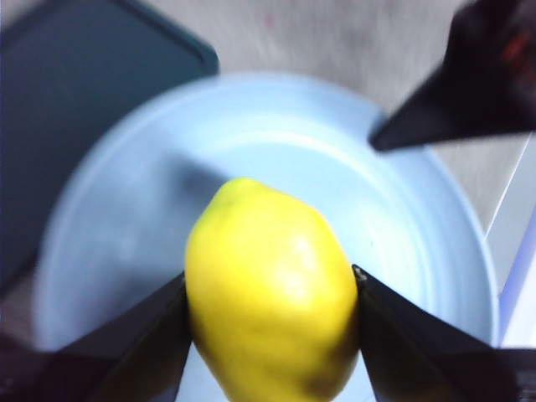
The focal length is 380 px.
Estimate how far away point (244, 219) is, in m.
0.105
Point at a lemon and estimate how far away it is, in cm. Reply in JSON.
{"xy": [269, 289], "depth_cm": 9.6}
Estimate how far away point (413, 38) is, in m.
0.364
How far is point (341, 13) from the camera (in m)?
0.365
